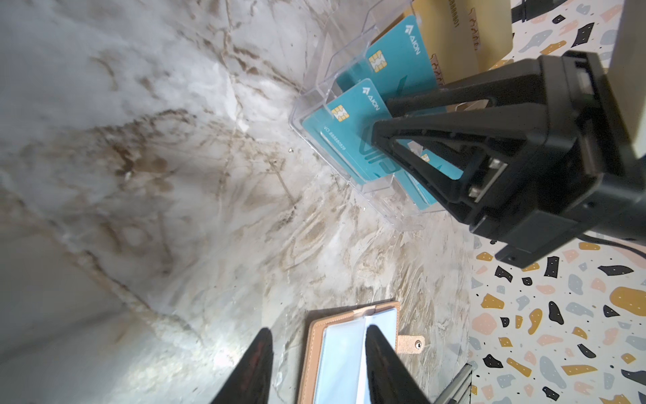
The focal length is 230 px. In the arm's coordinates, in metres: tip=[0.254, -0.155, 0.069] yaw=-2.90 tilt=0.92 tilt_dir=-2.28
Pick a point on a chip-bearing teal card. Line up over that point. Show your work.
Chip-bearing teal card: at (395, 65)
Where the gripper would land: (241, 305)
Gap right in the image ≈ 0.072 m
Gap up in the image ≈ 0.141 m
Image right, in the arm's axes = (cos(yaw), sin(yaw)) = (cos(-2.90), sin(-2.90)) = (-0.971, -0.239)
Image up, in the arm's axes = (-sin(yaw), cos(yaw)) = (0.239, -0.971)
Move = gap right * image right + gap up * image up = 0.072 * (-0.971, -0.239) + 0.141 * (0.239, -0.971) = (-0.036, -0.154) m
Target = tip + move = (0.254, -0.155) + (-0.036, -0.154) = (0.218, -0.309) m
Length of the move = sqrt((-0.036)^2 + (-0.154)^2) = 0.158 m
Lined up already (within 0.02 m)? 0.158 >= 0.02, so no
